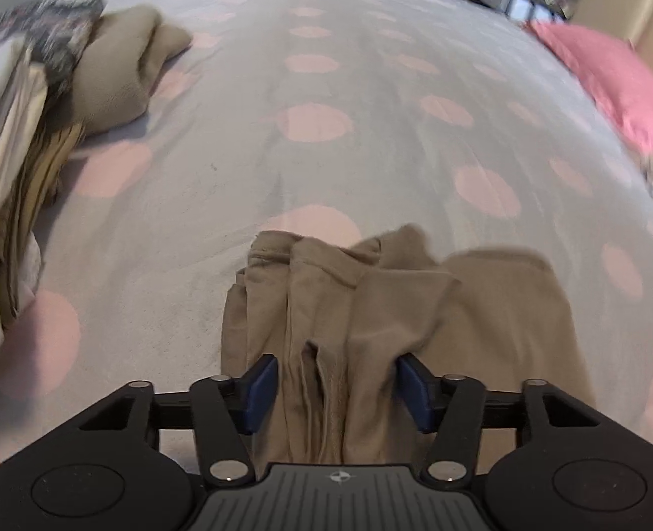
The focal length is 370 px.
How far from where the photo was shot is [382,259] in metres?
0.20

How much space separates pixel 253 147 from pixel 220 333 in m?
0.17

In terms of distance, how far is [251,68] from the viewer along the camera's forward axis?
15.46 inches

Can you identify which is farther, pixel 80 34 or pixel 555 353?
pixel 80 34

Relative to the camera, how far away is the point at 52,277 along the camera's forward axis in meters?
0.19

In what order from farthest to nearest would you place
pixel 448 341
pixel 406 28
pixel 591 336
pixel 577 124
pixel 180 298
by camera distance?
pixel 406 28
pixel 577 124
pixel 591 336
pixel 180 298
pixel 448 341

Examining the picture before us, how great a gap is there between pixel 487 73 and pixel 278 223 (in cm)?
55.4

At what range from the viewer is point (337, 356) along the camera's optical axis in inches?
5.60

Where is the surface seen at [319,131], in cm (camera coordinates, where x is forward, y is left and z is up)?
(32.2, 0.7, 12.1)

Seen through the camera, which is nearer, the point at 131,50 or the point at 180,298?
the point at 180,298

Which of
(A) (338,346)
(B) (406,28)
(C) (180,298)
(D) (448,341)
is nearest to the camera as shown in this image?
(A) (338,346)

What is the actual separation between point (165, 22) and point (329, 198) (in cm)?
52.7

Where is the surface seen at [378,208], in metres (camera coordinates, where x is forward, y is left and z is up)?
(0.271, -0.038, 0.042)

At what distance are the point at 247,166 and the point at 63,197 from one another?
0.15 m

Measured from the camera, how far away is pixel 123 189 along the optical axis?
0.24 meters

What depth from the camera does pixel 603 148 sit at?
0.50 meters

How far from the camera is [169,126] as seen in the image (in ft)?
0.98

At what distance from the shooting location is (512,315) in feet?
0.62

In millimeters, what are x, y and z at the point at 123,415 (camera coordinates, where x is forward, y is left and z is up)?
(79, 52, -38)

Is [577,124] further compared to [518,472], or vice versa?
[577,124]

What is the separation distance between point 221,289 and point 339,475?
0.547 ft

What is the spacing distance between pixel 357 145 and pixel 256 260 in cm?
18.0

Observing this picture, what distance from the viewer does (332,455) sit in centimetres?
13.0
